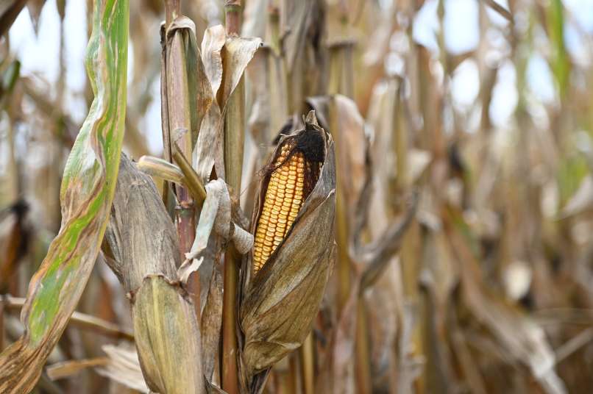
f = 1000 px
Q1. how far is the corn cob near (279, 205) from the curled dry leaf near (216, 82) in real life
[A] 109 mm
[B] 176 mm
A1. A

Q2. Looking at this photo, what's the depth of the curled dry leaf near (216, 82)?
[A] 1385 mm
[B] 790 mm
A2. B

Q3. Depth reading at the corn cob near (279, 205)?
[A] 386 mm
[B] 793 mm
A3. B

